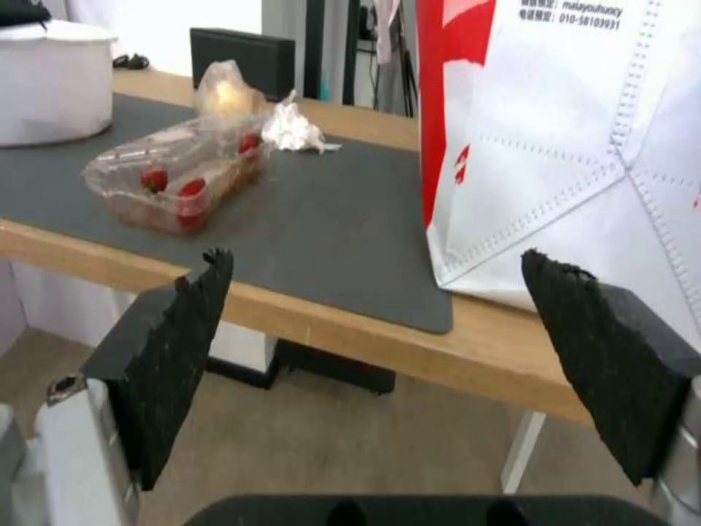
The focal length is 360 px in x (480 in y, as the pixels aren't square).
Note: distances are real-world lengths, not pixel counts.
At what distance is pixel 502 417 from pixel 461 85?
1.317 m

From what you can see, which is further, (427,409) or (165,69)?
(427,409)

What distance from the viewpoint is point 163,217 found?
30.4 centimetres

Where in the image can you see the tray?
[179, 179]

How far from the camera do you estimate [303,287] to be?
11.12 inches

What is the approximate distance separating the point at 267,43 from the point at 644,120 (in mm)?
694

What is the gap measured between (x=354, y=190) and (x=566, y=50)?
0.857ft

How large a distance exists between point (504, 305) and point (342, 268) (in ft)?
0.452

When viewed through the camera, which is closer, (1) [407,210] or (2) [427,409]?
(1) [407,210]

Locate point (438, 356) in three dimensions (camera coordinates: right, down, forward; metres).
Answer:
(0.062, 0.050, 0.252)

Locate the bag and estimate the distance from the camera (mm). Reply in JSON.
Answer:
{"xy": [569, 145], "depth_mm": 235}

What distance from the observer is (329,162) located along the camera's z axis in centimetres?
50.7

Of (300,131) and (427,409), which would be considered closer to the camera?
(300,131)

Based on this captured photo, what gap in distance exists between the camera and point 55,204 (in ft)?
1.074

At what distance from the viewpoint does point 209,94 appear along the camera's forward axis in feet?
1.728

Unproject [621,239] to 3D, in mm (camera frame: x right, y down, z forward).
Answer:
(186, -12, 242)

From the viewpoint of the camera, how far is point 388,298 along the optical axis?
11.24 inches

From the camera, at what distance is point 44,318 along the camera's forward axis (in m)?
1.337

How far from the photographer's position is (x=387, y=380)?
4.386 ft
